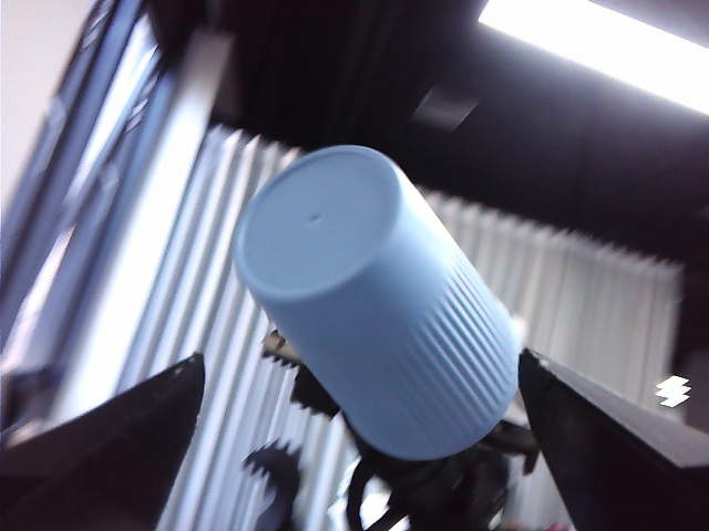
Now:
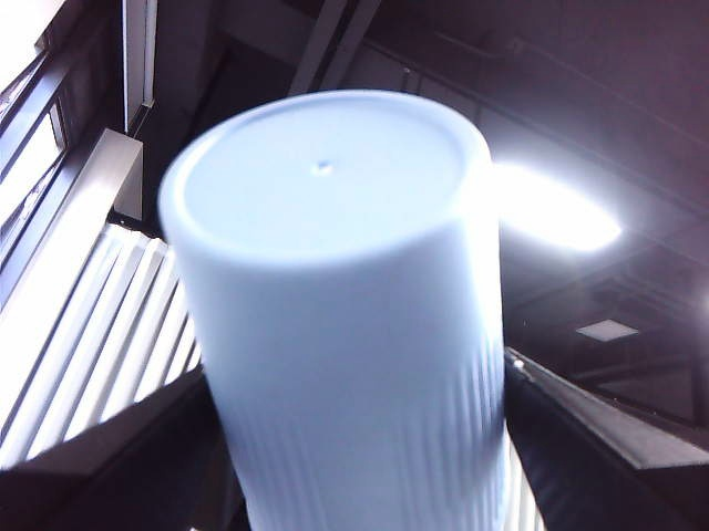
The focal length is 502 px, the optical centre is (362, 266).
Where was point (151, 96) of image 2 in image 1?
out of view
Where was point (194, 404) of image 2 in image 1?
on the gripper
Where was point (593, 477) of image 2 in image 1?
on the gripper
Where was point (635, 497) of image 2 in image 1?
on the gripper
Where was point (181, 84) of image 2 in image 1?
out of view
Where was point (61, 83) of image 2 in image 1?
out of view
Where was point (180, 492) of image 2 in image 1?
on the gripper
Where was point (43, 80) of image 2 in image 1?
out of view
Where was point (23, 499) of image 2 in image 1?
on the gripper
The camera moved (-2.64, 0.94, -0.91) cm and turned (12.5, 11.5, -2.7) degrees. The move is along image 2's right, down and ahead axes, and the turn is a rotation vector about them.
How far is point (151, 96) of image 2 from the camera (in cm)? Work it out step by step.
Same point in image 1: out of view, so can't triangulate
Depth: about 255.7 cm
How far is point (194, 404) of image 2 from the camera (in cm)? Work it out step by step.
Same point in image 1: it moves with the camera, so can't triangulate
Depth: about 10.9 cm
